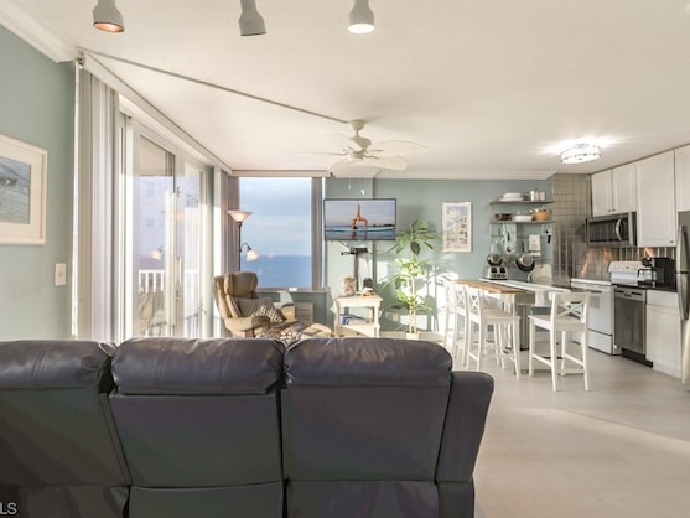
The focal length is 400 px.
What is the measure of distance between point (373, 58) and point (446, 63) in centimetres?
48

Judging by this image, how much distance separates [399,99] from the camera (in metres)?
3.21

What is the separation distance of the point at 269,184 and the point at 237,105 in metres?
2.80

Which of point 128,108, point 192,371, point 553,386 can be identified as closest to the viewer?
point 192,371

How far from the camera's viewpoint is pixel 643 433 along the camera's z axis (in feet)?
9.70

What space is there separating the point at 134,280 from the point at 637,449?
13.0 ft

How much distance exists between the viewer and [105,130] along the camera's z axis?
2.57m

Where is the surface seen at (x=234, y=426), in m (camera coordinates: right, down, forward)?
(-0.37, 0.57, 1.33)

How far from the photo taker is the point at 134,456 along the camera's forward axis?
4.40 ft

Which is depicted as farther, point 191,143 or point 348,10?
point 191,143

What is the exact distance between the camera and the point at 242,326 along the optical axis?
428cm

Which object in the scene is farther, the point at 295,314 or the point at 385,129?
the point at 295,314

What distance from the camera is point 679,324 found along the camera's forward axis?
166 inches

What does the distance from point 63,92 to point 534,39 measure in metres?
2.82

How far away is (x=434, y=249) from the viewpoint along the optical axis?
19.6 ft

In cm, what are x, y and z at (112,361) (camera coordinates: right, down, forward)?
(-78, 34, 130)

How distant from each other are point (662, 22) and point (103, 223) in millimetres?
3435

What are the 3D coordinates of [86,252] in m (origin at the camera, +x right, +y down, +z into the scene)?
(-1.61, -0.04, 2.40)

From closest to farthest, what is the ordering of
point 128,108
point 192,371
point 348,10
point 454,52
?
point 192,371 → point 348,10 → point 454,52 → point 128,108

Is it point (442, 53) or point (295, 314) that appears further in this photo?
point (295, 314)

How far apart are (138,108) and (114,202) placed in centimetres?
98

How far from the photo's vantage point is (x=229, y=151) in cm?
480

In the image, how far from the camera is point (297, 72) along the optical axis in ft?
8.88
